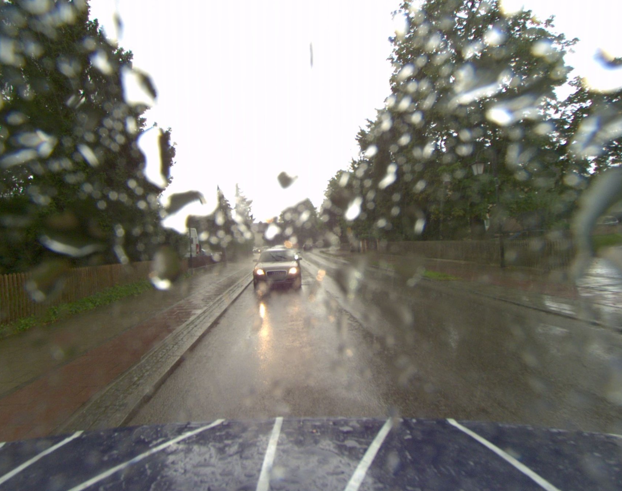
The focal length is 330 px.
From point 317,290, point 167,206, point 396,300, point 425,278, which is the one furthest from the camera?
point 167,206

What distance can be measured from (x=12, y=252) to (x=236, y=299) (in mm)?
7744

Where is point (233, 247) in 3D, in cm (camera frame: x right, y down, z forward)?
(-839, 24, 3470)

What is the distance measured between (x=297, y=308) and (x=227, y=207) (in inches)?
1348

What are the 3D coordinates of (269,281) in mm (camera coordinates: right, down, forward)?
(-1469, 1243, 11254)

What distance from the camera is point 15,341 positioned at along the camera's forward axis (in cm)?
547

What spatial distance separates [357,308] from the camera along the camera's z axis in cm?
843

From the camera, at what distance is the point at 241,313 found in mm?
8308

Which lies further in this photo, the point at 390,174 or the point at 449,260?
the point at 390,174

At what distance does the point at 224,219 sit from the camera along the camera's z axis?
1614 inches

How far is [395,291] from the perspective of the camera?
11.1 metres

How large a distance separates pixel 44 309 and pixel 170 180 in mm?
5258

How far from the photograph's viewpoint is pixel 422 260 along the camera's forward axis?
68.9 ft

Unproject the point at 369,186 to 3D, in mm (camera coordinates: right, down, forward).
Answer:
(3967, -4187, 24192)

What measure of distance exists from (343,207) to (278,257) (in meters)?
30.3

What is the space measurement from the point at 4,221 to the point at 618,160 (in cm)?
2325

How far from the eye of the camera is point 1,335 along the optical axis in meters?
5.44

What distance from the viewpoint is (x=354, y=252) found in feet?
126

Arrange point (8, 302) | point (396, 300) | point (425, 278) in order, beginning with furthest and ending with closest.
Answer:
1. point (425, 278)
2. point (396, 300)
3. point (8, 302)

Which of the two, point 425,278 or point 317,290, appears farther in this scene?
point 425,278

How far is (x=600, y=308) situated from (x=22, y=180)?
48.5 feet

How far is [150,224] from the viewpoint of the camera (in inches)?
493

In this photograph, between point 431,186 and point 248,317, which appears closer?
point 248,317
